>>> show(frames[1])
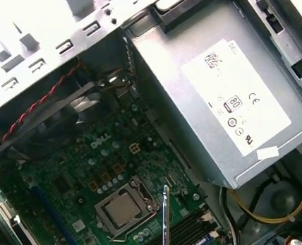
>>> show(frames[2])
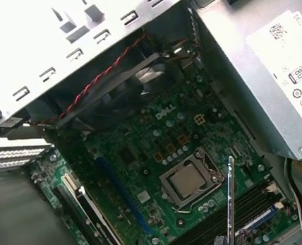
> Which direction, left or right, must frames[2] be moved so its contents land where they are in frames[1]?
Left
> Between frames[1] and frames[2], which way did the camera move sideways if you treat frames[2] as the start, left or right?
Right
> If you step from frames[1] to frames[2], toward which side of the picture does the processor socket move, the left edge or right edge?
Right edge
